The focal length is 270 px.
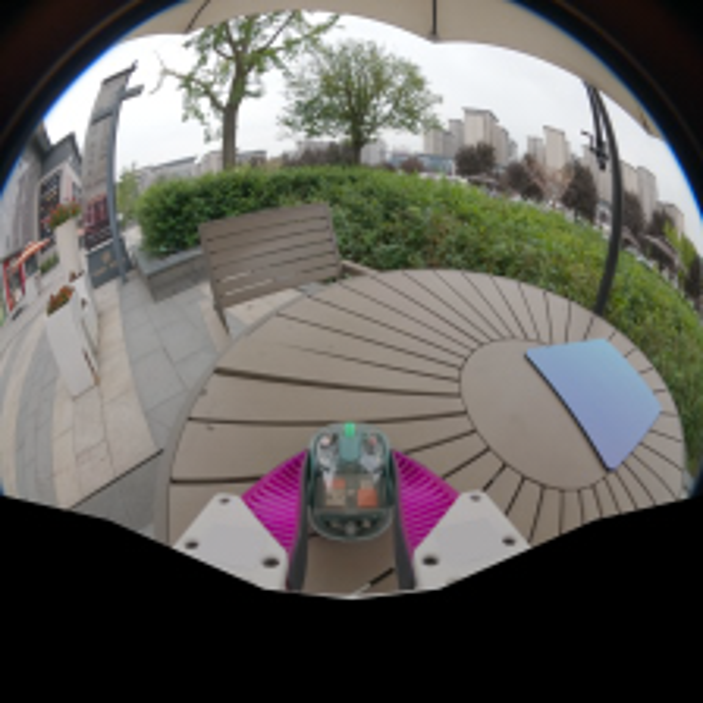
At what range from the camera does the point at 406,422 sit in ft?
0.786

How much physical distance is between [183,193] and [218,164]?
2.276 meters

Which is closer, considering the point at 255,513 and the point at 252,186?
the point at 255,513

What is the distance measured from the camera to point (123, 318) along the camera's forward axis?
2048mm

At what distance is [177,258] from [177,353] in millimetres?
1329

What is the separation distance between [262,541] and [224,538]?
0.53 inches

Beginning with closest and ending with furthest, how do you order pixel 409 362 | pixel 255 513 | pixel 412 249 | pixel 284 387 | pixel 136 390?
pixel 255 513 → pixel 284 387 → pixel 409 362 → pixel 136 390 → pixel 412 249

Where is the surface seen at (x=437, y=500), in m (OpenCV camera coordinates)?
(0.036, 0.063, 0.099)

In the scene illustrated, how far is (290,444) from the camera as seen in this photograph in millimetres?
219

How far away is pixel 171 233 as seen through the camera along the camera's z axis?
2294 millimetres

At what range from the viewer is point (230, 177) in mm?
2469

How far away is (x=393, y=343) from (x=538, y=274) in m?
1.483

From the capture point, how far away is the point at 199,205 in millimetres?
2330

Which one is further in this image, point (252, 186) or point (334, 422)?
point (252, 186)

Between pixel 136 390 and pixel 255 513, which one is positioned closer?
pixel 255 513

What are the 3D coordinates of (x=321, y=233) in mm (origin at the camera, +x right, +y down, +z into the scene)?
(-108, -419, 920)

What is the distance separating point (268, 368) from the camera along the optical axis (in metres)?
0.298

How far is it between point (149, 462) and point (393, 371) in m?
1.304

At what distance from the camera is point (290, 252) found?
2.858ft

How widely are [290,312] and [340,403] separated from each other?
0.660 feet

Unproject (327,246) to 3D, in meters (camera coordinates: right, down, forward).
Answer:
(-0.086, -0.376, 0.940)

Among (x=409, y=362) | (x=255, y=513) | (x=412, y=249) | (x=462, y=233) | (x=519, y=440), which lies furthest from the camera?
(x=412, y=249)

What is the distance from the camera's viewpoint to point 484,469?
0.193 m
